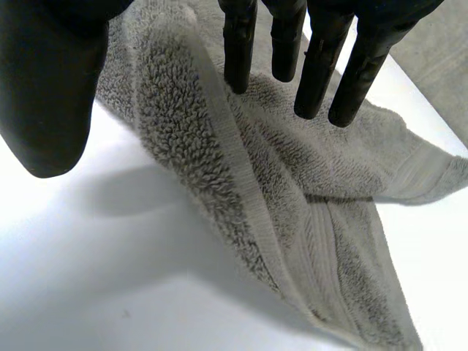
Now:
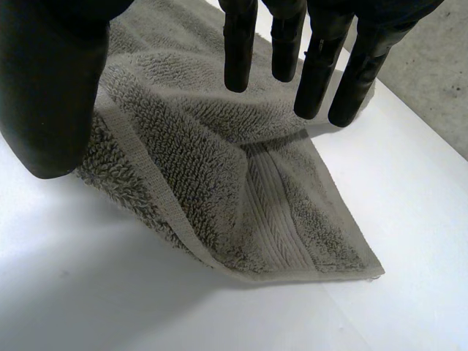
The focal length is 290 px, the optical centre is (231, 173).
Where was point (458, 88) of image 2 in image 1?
out of view
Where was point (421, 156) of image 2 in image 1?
out of view
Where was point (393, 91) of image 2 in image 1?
[455, 132]
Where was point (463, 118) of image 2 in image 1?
out of view
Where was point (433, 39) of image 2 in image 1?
out of view
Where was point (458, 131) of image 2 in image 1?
out of view
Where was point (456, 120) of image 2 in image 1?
out of view
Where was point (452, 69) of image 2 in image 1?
out of view
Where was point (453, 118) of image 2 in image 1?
out of view
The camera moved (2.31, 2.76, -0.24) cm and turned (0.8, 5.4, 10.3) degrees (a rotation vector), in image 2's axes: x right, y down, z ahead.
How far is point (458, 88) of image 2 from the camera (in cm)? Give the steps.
In image 1: out of view, so can't triangulate
Depth by eye ≈ 53.4 cm
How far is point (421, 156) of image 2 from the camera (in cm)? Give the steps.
In image 1: out of view, so can't triangulate
Depth by eye ≈ 45.7 cm
